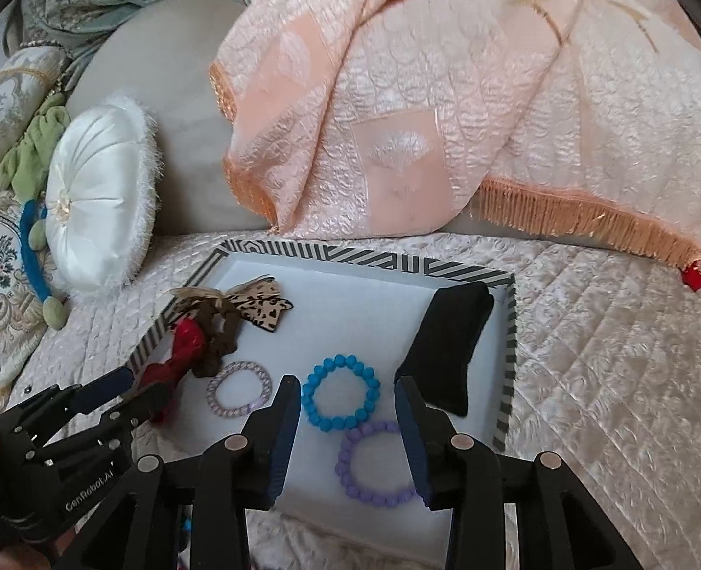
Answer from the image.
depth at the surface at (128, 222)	36.1 cm
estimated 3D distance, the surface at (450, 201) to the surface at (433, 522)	28.4 cm
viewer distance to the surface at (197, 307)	28.2 cm
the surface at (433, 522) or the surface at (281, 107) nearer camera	The surface at (433, 522)
